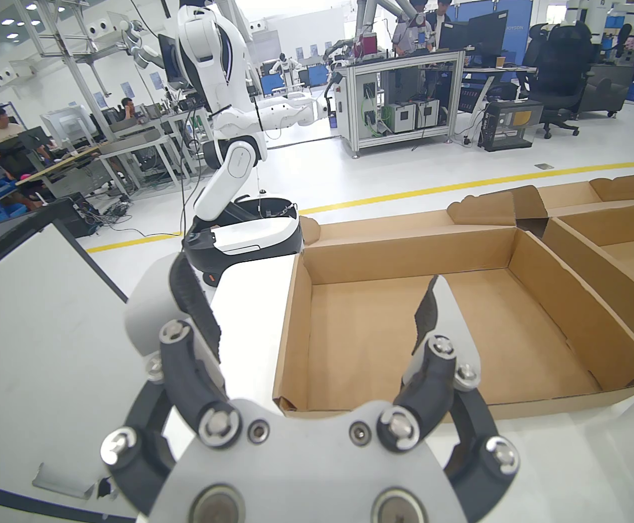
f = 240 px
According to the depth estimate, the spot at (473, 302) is 0.32 meters from the camera.
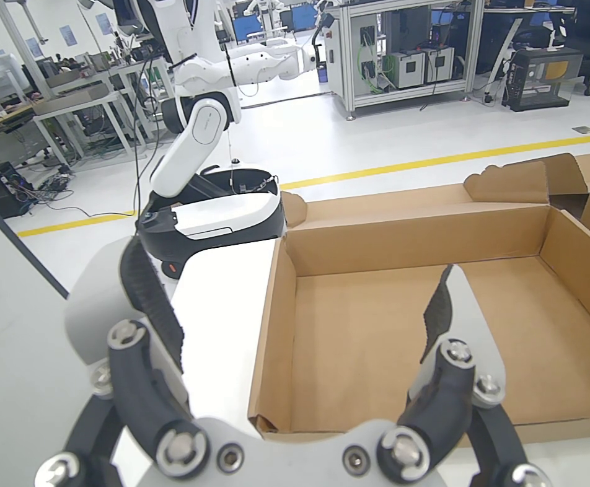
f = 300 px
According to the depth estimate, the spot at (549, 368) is 0.25 meters from the camera.
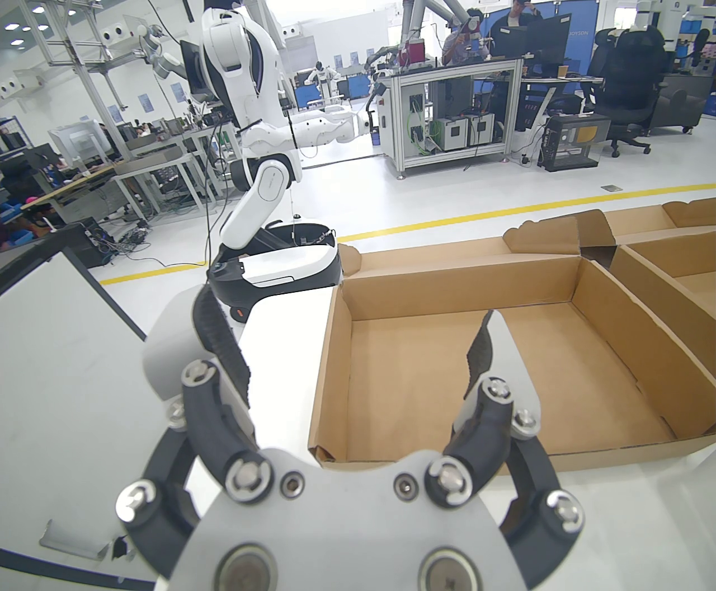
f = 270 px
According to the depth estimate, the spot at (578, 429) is 0.23 meters from the camera.
